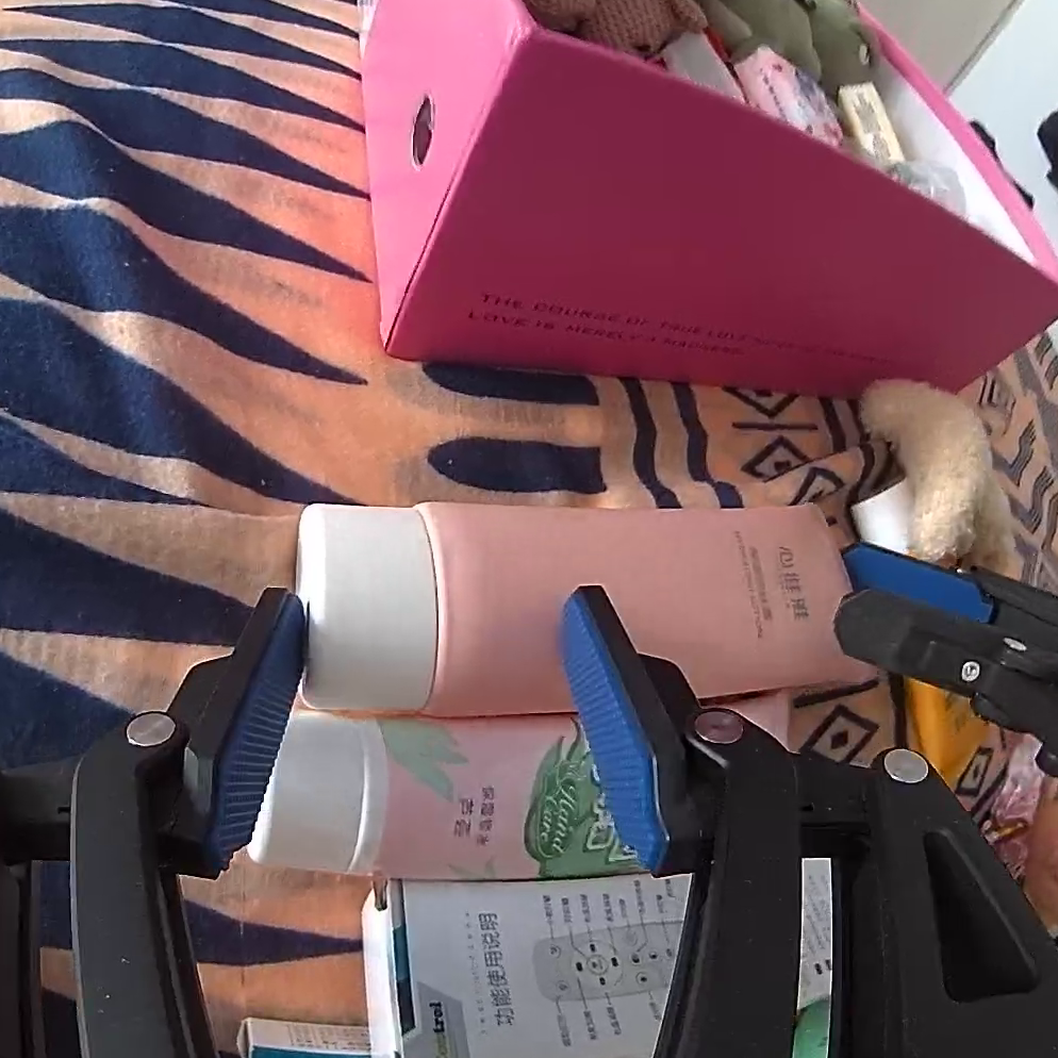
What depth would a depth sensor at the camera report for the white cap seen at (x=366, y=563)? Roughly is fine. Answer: Maybe 5 inches.
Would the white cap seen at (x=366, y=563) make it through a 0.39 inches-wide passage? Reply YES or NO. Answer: NO
